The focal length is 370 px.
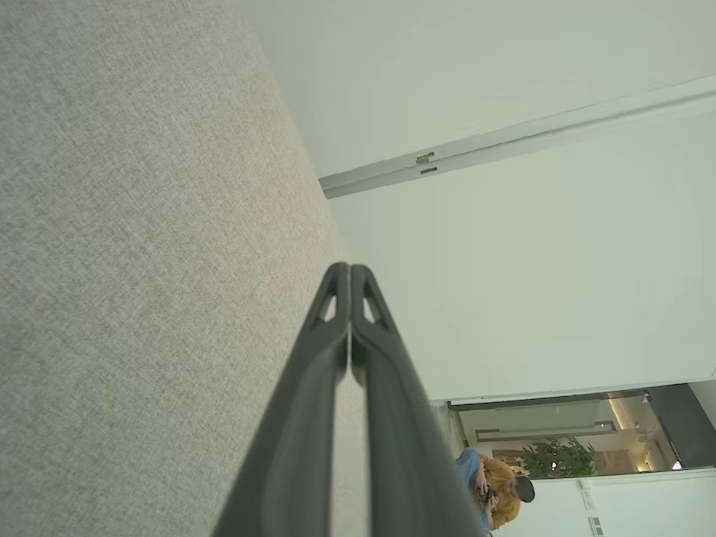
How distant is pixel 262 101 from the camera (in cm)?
30.9

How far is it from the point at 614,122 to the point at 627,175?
0.135 m

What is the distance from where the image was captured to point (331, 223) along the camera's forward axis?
449mm

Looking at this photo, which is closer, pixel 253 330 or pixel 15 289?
pixel 15 289

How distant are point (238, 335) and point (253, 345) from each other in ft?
0.054

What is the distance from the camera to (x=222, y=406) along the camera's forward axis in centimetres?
20.0

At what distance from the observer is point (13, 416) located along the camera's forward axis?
0.111m

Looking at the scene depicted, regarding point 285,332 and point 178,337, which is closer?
point 178,337

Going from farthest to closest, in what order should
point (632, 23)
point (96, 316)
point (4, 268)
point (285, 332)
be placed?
point (632, 23) > point (285, 332) > point (96, 316) > point (4, 268)

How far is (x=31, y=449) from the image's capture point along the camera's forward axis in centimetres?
11.5

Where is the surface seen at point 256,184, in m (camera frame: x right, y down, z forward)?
(-0.074, -0.063, 0.269)

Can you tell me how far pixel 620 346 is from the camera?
44.27 inches

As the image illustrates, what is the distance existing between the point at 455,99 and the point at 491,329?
2.282 feet

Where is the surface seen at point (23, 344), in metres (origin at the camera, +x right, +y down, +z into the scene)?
(-0.113, 0.026, 0.115)

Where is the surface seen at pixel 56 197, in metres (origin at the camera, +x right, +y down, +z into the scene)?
(-0.113, -0.027, 0.129)

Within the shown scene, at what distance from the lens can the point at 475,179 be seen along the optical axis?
77.4 centimetres

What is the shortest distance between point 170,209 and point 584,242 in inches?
36.78

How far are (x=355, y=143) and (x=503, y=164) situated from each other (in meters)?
0.305

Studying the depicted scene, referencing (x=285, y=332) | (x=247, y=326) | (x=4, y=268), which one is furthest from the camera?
(x=285, y=332)

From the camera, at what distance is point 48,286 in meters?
0.124

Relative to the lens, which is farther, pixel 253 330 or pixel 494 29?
pixel 494 29

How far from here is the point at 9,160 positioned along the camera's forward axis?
0.377ft

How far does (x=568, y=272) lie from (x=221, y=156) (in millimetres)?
943
